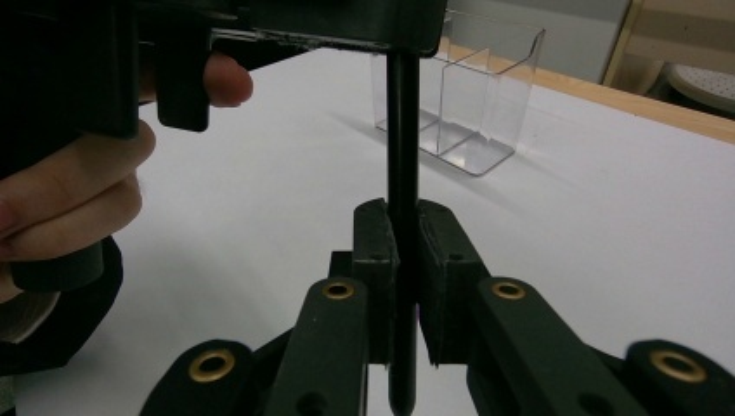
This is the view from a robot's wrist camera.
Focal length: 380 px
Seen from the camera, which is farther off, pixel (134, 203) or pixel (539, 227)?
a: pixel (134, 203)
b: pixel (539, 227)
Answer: b
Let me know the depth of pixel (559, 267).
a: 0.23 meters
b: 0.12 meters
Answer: a
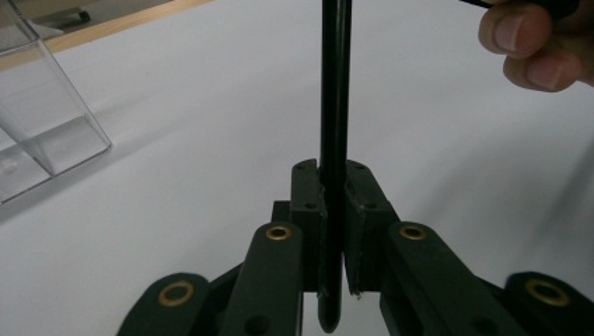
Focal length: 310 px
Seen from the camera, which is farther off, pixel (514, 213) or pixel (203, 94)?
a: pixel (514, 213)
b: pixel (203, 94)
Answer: b
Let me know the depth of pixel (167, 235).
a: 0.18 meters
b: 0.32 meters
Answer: a
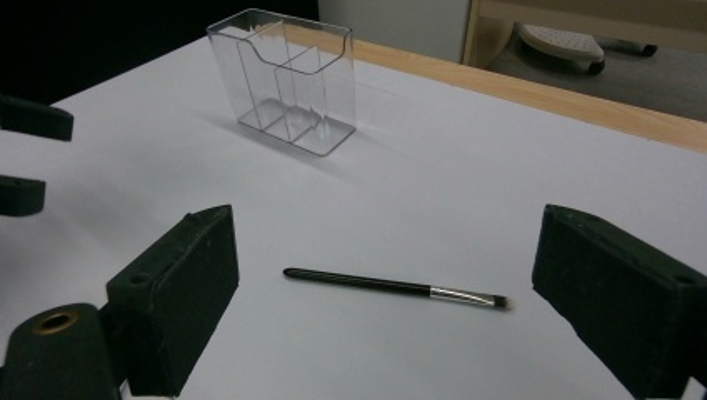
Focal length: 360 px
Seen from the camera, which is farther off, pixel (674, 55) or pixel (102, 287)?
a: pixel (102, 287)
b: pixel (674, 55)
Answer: b
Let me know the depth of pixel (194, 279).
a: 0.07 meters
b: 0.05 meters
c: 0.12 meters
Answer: a
